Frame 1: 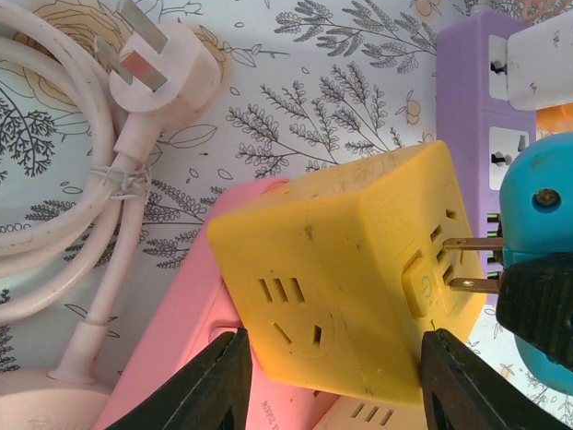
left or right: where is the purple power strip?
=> right
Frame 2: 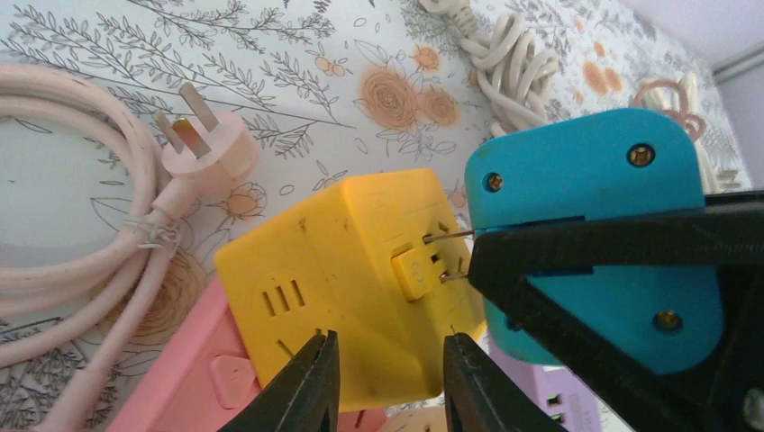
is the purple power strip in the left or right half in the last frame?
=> right
